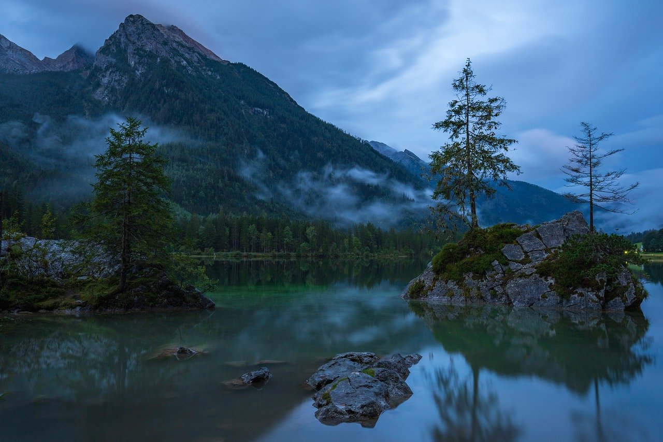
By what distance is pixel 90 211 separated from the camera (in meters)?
25.4

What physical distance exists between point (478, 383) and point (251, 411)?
24.0ft

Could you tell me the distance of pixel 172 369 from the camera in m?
13.4

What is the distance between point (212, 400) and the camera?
413 inches

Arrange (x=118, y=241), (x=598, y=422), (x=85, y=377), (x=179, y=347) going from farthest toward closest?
(x=118, y=241) > (x=179, y=347) > (x=85, y=377) > (x=598, y=422)

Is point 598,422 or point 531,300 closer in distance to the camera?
point 598,422

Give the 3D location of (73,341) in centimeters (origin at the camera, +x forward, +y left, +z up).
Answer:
(1742, 1190, -556)

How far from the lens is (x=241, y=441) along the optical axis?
816 cm

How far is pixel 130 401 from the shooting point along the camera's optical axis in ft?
34.3

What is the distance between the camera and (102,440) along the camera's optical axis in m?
8.16

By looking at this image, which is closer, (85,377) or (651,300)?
(85,377)

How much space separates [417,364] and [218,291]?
90.6 feet

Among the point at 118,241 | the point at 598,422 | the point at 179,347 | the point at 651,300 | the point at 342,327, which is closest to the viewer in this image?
the point at 598,422

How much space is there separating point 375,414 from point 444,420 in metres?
1.73

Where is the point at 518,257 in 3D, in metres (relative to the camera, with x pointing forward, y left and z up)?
(30.25, -14.98, -2.90)

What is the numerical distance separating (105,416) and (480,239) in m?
30.1

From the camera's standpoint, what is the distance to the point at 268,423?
913 centimetres

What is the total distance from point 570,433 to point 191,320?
2001cm

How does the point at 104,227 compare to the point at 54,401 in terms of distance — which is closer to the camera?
the point at 54,401

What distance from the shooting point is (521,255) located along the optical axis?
1190 inches

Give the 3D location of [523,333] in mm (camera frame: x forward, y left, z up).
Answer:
(19219, -9757, -5741)

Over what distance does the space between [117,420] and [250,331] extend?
10.8 m

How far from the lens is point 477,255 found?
3209 cm
